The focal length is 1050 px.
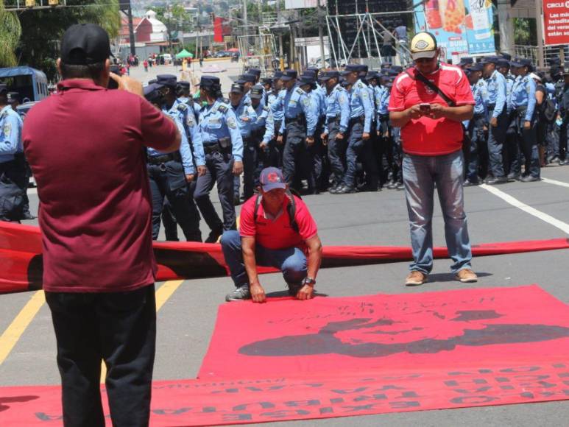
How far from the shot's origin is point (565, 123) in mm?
19141

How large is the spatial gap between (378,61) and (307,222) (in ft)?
104

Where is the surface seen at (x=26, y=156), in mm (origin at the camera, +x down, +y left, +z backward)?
(-221, 997, -4062)

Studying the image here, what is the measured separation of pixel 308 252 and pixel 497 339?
6.92 ft

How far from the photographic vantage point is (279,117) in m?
17.8

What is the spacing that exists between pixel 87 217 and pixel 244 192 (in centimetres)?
1117

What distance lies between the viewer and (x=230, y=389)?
559 cm

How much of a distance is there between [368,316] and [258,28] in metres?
59.6

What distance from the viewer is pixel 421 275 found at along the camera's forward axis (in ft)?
28.0

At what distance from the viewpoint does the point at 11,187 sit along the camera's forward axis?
1362cm

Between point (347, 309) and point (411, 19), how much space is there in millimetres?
39926

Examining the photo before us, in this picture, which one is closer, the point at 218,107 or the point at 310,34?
the point at 218,107

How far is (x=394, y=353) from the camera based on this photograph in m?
6.23

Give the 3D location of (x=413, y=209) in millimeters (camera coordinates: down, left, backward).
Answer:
(-33, -1048, -8539)

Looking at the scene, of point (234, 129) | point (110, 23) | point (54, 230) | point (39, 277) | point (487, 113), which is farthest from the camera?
point (110, 23)

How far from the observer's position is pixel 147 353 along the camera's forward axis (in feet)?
13.4

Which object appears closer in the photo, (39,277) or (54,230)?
(54,230)

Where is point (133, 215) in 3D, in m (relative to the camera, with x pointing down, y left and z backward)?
(0.01, 0.58, -4.03)

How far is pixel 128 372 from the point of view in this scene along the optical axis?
406 cm

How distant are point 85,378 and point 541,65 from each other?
3120cm

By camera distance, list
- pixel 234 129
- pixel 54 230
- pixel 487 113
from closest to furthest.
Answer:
pixel 54 230
pixel 234 129
pixel 487 113

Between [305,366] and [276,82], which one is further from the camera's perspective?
[276,82]

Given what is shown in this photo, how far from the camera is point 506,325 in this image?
22.3 ft
